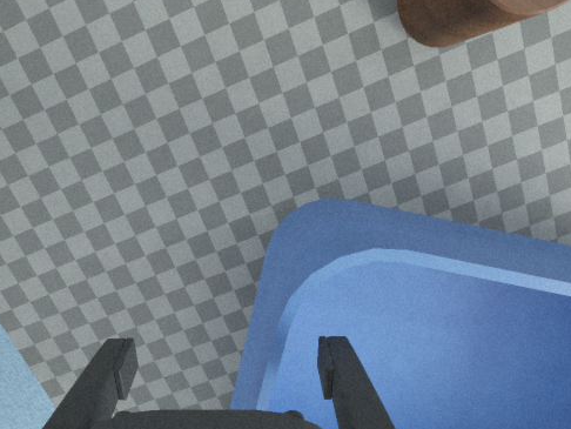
- What planar nudge makes the fingers point straight at the spot at pixel [253, 182] (centimetres)?
- 0.9 cm to the right, 3.7 cm up.
- Estimate how much forward motion is left before the fingertips draw even with the bin at [456, 367]. (Unit: centimetres)
- ~6.2 cm.
- What lateral offset separates the spot at pixel [337, 276] from the gripper's fingertips (centimetres)?
- 4.9 cm to the right.
- How much left-right adjustment before the fingers are lined up with the bin at [456, 367] (centimetres)?
- 11.4 cm to the right.
- The gripper must shift which way to line up with the spot at pixel [35, 285], left or right?
- Left.
- What's the forward offset of the spot at pixel [337, 276] from the fingertips along the tool axis (centimetres)?
- ~6.7 cm.
- For this image, determine the depth of the spot at pixel [253, 182]. (Unit: centimetres)
- ~19.4 cm.
- Give the vertical distance between the gripper's pointing direction and the bin at [456, 367] in the hand-mounted camera view. (Unit: centimetres)
- 5.6 cm down.
